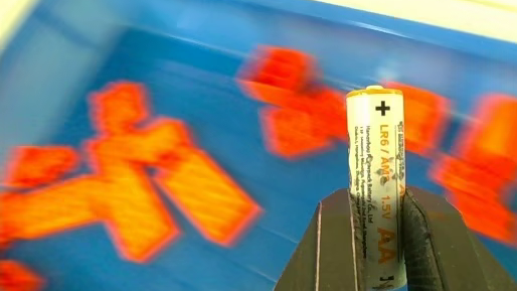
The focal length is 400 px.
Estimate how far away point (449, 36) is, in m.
0.185
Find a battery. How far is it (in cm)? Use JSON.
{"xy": [374, 142], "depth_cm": 8.8}
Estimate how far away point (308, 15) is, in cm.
21.5
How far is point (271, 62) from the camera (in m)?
0.252
